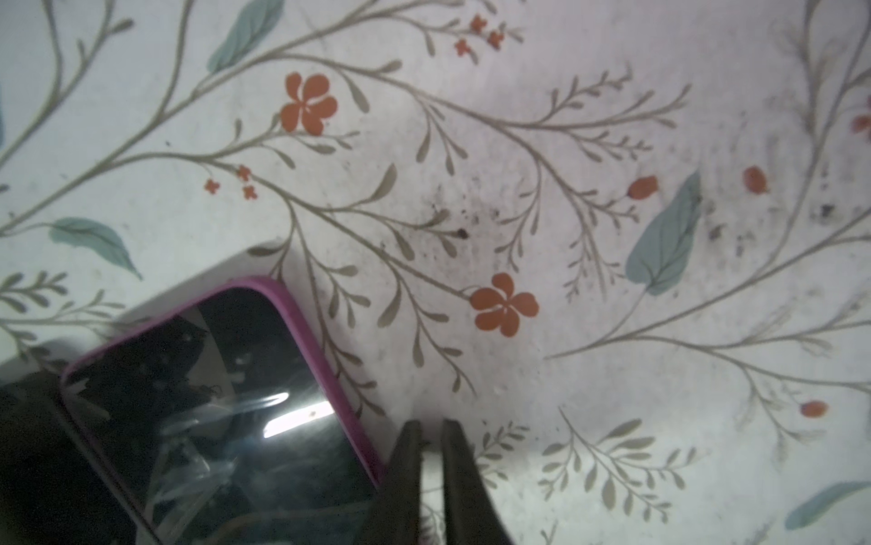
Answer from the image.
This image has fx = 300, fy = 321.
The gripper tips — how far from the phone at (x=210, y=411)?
0.063 m
